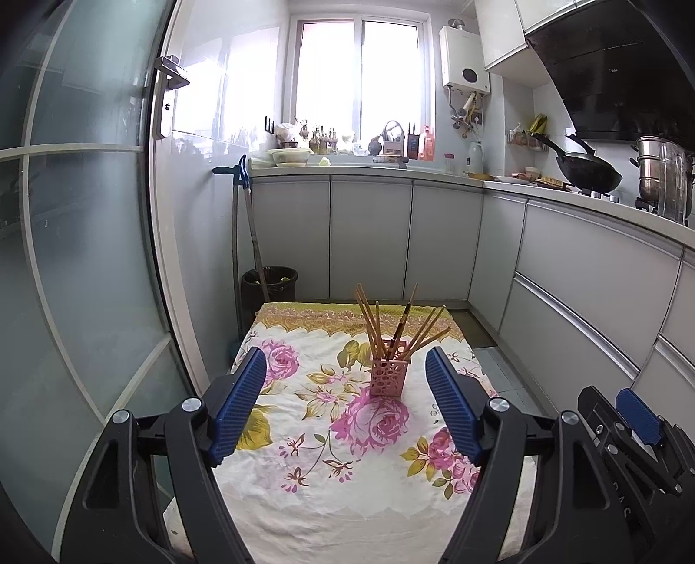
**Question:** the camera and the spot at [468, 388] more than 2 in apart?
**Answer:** Yes.

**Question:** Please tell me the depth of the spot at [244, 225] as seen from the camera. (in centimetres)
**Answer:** ~121.6 cm.

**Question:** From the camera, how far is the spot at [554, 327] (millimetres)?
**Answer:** ~740 mm.

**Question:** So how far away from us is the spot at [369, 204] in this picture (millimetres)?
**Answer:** ~1280 mm.

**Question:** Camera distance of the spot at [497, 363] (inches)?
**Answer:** ~42.0 in.

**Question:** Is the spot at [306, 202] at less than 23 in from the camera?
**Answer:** No.

